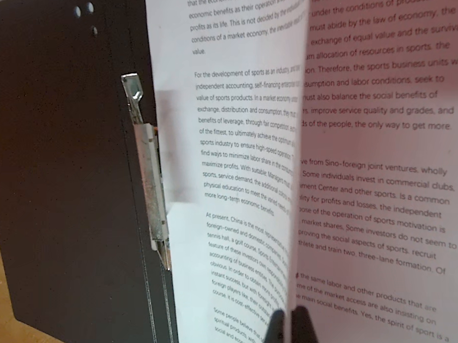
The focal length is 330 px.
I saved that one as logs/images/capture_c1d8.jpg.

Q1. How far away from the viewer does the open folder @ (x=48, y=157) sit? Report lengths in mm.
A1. 325 mm

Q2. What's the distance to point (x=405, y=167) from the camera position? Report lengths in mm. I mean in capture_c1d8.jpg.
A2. 142 mm

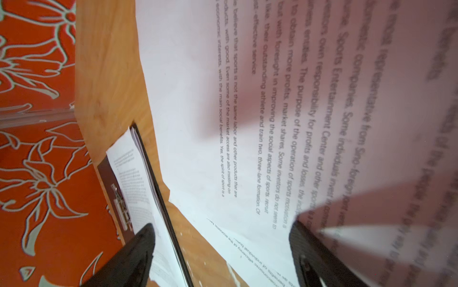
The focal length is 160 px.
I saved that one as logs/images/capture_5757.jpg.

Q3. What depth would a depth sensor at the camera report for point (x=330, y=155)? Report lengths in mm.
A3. 75 mm

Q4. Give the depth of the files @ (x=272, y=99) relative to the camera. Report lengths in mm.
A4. 87 mm

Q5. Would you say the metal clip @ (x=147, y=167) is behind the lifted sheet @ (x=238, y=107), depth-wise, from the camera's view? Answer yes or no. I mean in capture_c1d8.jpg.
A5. yes

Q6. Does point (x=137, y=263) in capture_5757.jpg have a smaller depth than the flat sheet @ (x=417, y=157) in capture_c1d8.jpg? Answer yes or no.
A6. yes

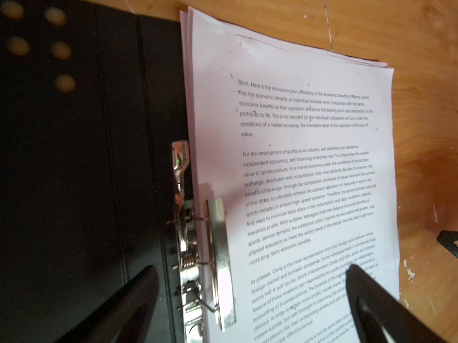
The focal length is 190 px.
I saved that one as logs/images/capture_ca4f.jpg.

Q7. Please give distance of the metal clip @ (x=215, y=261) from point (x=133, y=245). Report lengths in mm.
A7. 46 mm

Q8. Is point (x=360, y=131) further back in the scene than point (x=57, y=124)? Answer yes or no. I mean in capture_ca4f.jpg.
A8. yes

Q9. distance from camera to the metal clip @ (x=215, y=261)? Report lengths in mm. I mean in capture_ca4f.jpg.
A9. 110 mm

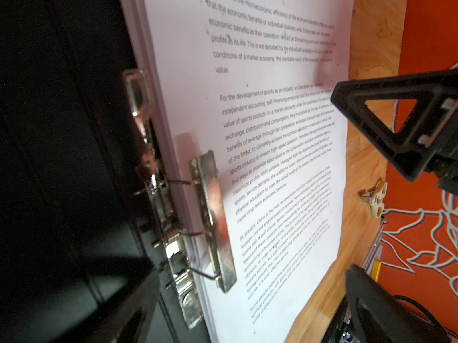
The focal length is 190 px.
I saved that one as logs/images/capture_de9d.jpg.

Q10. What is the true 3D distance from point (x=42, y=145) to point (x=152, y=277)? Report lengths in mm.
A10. 65 mm

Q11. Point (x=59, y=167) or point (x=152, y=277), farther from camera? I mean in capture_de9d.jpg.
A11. point (x=152, y=277)

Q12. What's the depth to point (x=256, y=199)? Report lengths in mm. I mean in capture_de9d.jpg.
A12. 141 mm

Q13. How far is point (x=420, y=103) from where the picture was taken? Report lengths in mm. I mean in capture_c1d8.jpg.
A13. 131 mm

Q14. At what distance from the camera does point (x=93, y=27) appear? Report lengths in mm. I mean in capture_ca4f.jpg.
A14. 106 mm

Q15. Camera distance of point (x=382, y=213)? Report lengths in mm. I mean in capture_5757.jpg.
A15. 67 mm

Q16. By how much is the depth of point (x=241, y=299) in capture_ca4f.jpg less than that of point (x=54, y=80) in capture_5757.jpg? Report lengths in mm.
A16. 348 mm

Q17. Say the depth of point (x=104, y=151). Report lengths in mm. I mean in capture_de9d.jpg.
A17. 79 mm

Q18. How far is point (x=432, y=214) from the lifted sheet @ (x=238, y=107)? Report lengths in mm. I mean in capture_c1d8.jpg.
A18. 114 mm

